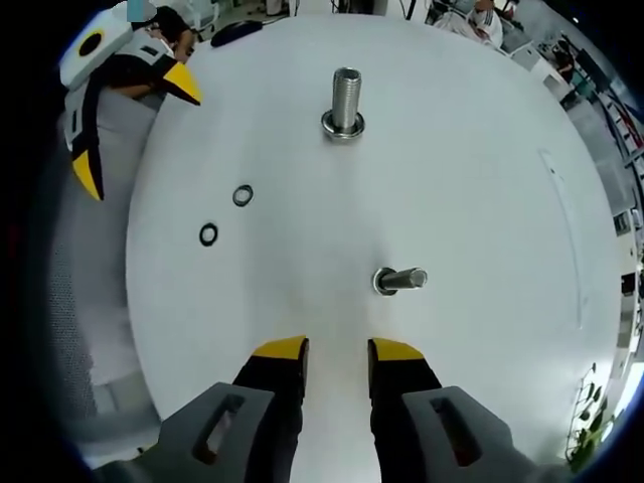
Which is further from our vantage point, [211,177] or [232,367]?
[211,177]

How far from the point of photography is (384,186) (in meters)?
0.16

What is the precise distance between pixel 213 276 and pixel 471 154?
268 mm

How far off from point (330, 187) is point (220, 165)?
10.3cm

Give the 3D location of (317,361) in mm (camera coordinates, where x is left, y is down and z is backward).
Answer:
(9, 82, -135)

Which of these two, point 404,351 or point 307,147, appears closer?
point 404,351

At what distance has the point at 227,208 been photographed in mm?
157

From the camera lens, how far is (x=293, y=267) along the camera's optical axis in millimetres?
148

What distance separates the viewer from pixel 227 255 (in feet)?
0.49

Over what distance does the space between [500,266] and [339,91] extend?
197 millimetres

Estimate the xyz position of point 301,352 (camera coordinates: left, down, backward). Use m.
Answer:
(0.013, 0.050, -0.090)

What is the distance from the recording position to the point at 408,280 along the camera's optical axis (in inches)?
3.73

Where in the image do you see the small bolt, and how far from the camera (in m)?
(400, 281), 0.106 m

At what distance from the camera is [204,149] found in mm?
170

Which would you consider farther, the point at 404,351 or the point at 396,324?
the point at 396,324

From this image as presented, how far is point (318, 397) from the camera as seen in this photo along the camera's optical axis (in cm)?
12.9

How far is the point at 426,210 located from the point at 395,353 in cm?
11.8

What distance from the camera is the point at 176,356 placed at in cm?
13.2
